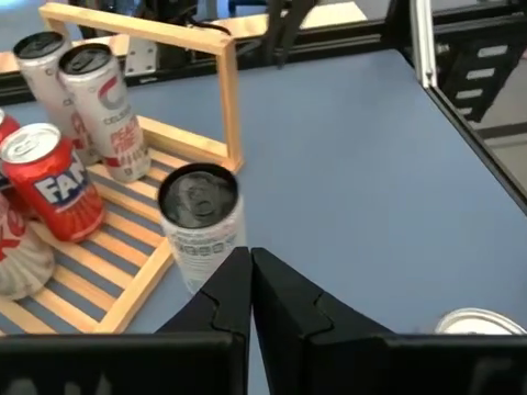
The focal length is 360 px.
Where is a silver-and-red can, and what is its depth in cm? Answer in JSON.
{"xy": [89, 67], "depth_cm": 31.8}
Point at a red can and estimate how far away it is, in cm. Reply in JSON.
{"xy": [43, 168], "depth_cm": 30.2}
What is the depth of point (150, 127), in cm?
46.5
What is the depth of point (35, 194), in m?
0.317
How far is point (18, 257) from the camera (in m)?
0.311
